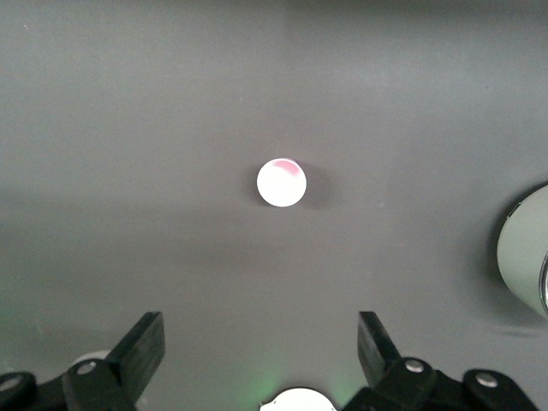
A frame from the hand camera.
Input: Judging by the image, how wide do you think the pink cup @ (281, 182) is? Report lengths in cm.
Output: I'd say 8.4 cm.
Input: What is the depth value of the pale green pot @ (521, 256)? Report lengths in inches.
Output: That's 20.1 in.
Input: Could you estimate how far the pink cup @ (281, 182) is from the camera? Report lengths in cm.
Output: The pink cup @ (281, 182) sits about 56.2 cm away.
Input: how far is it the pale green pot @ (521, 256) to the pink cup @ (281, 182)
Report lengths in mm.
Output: Estimated: 395 mm.
